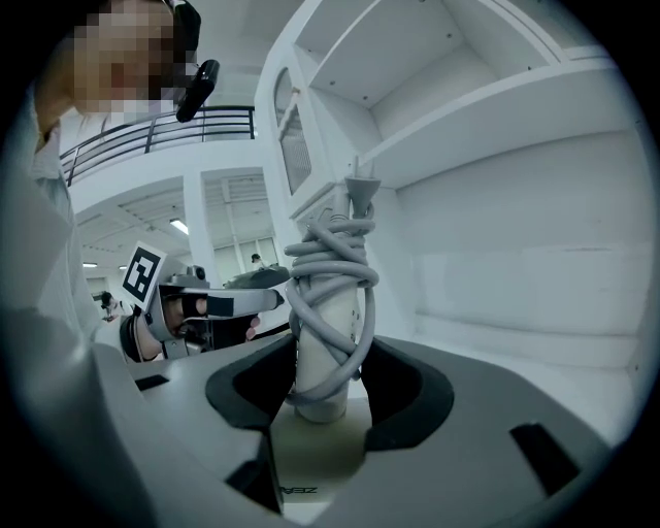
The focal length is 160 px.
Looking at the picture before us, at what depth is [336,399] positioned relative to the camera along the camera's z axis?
2.93 inches

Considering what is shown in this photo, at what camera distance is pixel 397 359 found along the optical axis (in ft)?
0.199

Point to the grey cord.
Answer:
[333, 271]

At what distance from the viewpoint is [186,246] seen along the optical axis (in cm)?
321.0

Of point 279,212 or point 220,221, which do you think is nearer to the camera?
point 279,212

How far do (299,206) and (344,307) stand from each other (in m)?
0.424

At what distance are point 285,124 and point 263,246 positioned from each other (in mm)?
3741

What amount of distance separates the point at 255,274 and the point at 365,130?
3.219ft

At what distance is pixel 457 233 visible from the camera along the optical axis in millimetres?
336

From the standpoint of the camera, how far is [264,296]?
0.543 ft

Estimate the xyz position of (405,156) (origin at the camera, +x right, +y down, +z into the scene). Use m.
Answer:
(0.131, -0.187, 0.226)

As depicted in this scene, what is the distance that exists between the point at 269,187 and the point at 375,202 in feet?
5.063

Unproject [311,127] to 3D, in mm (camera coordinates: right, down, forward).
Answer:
(-44, -325, 303)

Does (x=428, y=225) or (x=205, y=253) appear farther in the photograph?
(x=205, y=253)

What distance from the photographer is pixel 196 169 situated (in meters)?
1.238

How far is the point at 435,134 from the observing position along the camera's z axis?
0.160 metres

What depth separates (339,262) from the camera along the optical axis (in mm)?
85

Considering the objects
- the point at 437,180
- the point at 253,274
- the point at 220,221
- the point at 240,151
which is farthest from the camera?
the point at 220,221
